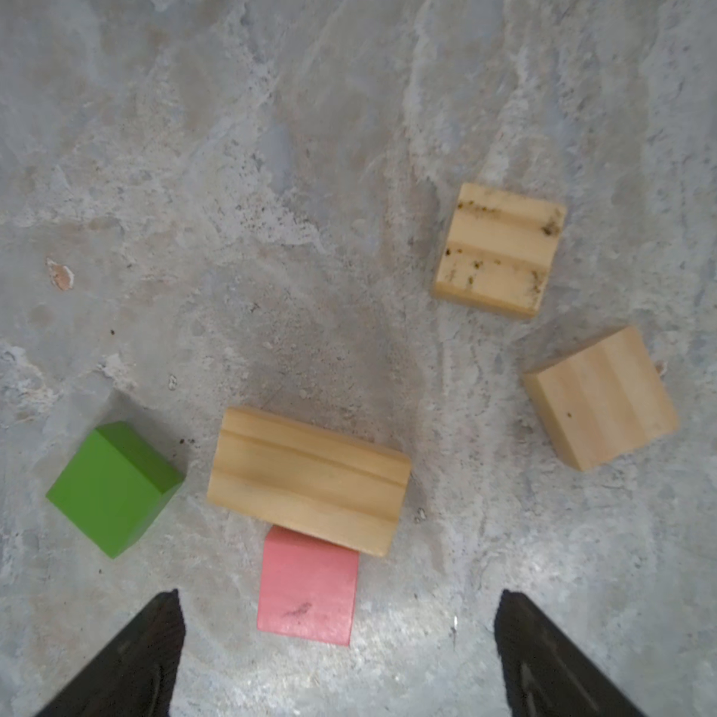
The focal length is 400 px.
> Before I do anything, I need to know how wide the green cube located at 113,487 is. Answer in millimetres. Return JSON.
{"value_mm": 33}
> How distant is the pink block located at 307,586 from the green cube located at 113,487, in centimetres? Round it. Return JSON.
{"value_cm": 7}
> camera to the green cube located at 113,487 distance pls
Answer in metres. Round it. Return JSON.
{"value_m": 0.13}
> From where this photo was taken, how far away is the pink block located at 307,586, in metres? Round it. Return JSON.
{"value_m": 0.13}
